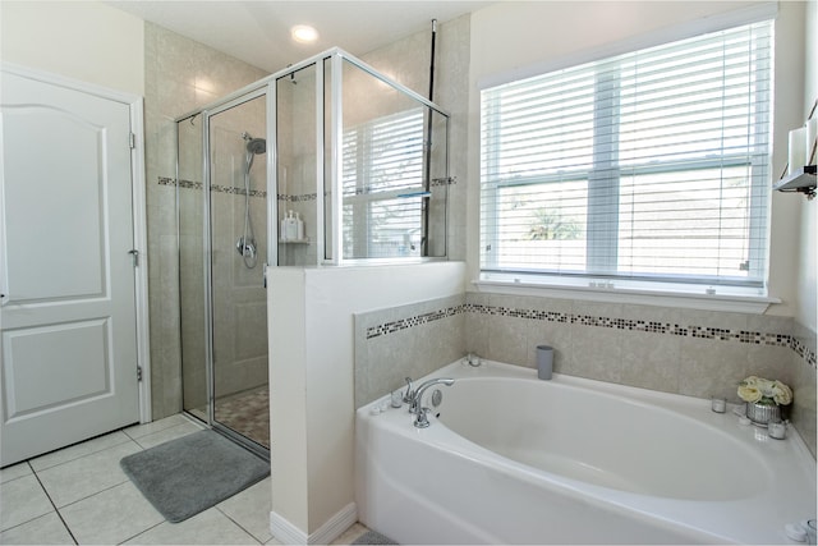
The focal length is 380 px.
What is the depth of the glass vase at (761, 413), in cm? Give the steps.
Edge pixels: (745, 414), (781, 414)
Real span ≈ 14.4 cm
Span in pixels = 781 - 745 = 36 px
Depth = focal length × real span / span in pixels = 380 × 14.4 / 36 = 152.0 cm
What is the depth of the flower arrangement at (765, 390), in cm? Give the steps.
Edge pixels: (737, 387), (793, 393)
Real span ≈ 22.6 cm
Span in pixels = √((793 - 737)² + (393 - 387)²) = 56 px
Depth = focal length × real span / span in pixels = 380 × 22.6 / 56 = 153.4 cm
